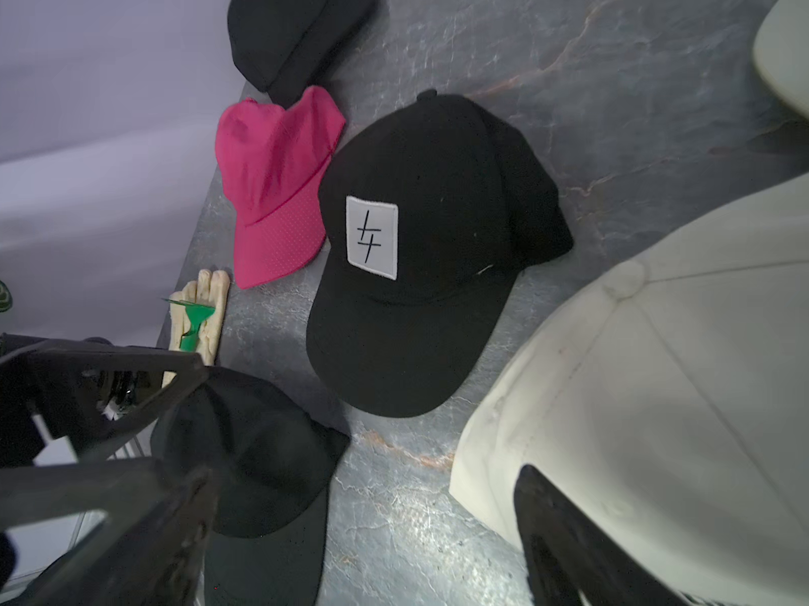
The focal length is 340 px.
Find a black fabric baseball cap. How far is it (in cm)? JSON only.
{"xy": [437, 192], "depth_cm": 21.1}
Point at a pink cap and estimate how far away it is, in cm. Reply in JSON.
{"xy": [275, 146], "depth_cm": 34.2}
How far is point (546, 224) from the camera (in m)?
0.19
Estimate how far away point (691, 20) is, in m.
0.19
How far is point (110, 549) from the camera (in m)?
0.07
